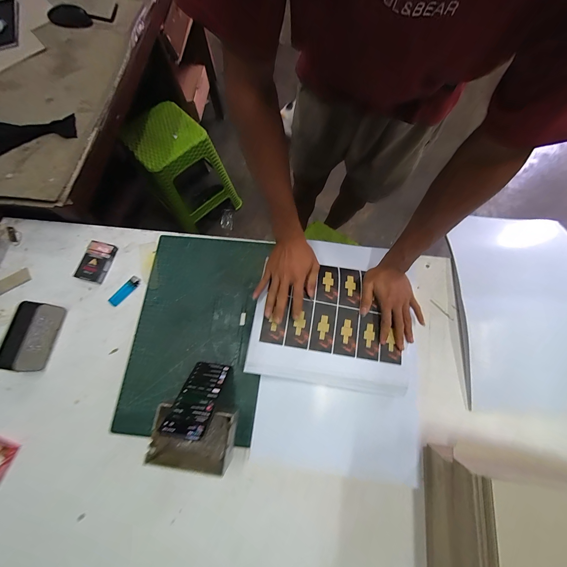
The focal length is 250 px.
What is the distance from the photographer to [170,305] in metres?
0.594

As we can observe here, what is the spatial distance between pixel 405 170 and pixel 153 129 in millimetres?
996

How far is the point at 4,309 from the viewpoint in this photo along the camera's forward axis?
24.45 inches

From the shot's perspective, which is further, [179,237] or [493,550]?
[179,237]

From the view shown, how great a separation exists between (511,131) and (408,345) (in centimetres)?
38.7

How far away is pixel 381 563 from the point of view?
1.486ft

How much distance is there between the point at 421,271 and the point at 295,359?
38.5cm

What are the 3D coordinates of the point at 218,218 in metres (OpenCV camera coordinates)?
(-0.374, -0.374, 1.447)

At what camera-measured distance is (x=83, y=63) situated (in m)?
0.740

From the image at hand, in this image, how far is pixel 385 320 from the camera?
512mm

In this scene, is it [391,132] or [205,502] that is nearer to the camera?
[205,502]

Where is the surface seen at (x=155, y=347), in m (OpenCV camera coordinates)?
(-0.286, 0.143, 0.566)

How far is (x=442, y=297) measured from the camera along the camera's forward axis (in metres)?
0.601

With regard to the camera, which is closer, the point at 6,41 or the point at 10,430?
the point at 10,430

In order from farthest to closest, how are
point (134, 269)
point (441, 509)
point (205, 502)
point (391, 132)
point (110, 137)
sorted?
point (110, 137) → point (134, 269) → point (391, 132) → point (205, 502) → point (441, 509)

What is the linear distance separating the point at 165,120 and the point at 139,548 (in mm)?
1336

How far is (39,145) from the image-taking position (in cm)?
66.2

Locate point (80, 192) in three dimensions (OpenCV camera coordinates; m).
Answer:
(-0.511, -0.228, 0.635)

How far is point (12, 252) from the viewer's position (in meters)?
0.671

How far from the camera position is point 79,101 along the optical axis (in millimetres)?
695

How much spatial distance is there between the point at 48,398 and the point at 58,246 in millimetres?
376

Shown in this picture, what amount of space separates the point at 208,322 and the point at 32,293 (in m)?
0.452

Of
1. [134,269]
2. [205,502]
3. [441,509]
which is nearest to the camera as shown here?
[441,509]
